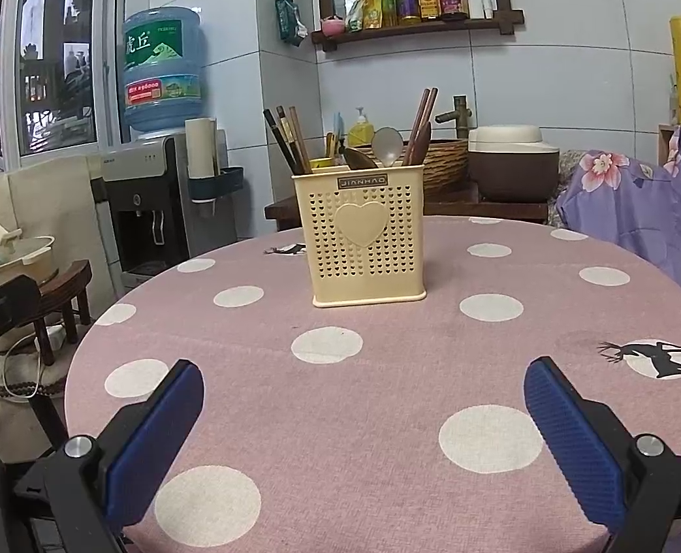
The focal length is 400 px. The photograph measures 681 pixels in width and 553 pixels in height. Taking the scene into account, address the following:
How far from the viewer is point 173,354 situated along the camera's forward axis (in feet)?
1.278

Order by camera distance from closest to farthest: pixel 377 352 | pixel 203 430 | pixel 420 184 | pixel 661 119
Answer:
pixel 203 430 → pixel 377 352 → pixel 420 184 → pixel 661 119

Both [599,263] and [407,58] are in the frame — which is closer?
[599,263]

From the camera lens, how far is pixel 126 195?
1.077 metres

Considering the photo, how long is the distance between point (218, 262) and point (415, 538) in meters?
0.589

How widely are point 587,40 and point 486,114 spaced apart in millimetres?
475

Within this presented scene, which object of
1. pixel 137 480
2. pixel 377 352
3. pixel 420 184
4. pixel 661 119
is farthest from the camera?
pixel 661 119

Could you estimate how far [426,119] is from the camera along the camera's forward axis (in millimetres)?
455

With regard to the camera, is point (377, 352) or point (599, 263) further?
point (599, 263)

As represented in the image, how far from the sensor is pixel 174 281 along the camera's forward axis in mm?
606

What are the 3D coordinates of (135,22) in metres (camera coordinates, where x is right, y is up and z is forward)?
(-0.624, 0.732, 0.898)

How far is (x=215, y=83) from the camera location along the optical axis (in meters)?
1.144

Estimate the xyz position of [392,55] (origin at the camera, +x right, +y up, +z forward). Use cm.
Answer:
(18.1, 79.2, 128.1)

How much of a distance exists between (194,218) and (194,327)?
74.5 centimetres

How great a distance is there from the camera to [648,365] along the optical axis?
261mm

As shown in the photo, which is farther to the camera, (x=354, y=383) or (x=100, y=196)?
(x=100, y=196)

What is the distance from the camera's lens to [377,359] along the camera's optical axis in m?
0.351

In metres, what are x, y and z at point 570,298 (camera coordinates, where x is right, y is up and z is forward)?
(0.261, -0.029, 0.405)

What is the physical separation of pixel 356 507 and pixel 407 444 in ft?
0.200

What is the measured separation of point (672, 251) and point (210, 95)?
1.395 m

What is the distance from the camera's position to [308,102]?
4.473 ft

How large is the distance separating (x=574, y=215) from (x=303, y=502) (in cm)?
86.8

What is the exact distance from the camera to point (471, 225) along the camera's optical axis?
2.421ft
